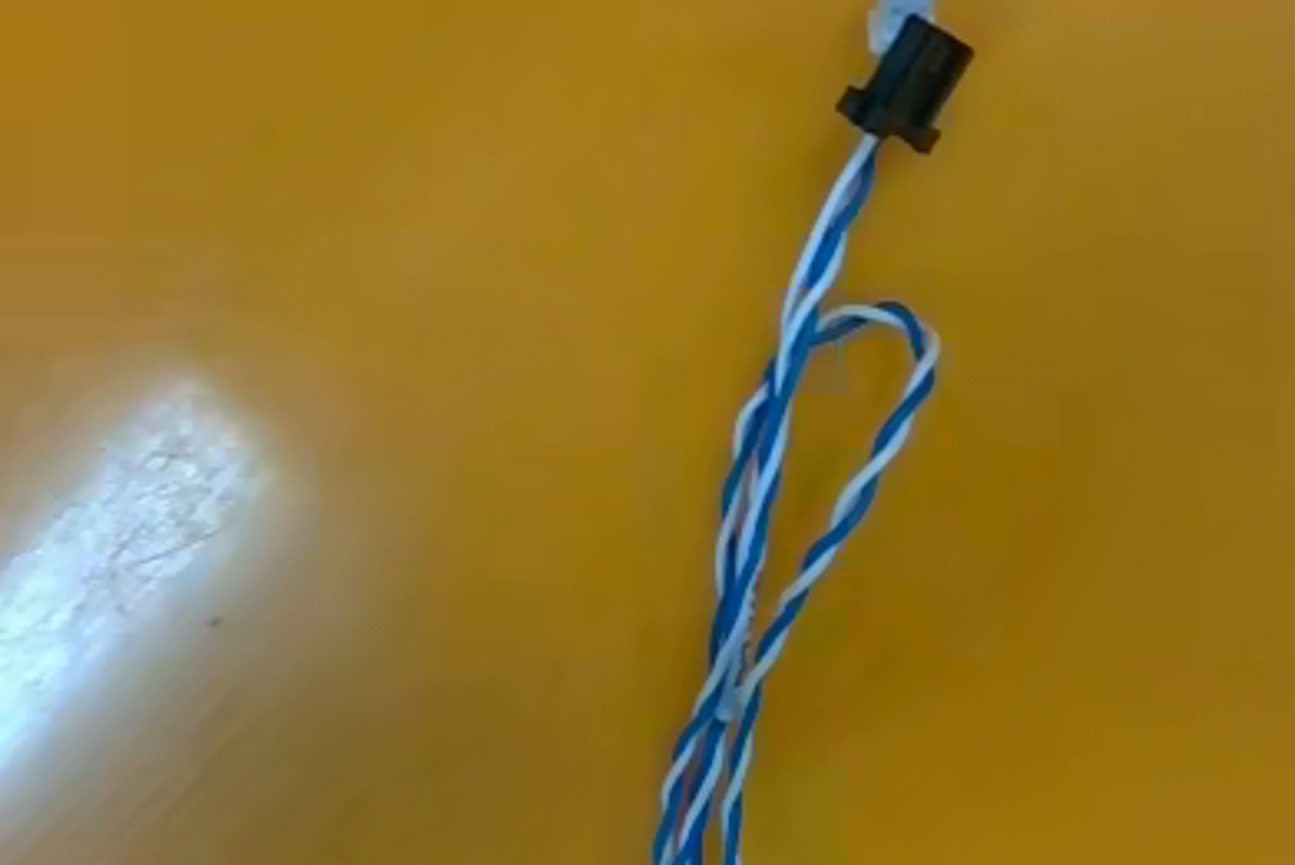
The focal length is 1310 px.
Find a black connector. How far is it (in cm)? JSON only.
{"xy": [919, 67], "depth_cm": 11.3}
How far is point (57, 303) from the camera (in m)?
0.13
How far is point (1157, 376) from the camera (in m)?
0.13
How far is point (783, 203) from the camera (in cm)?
12.5
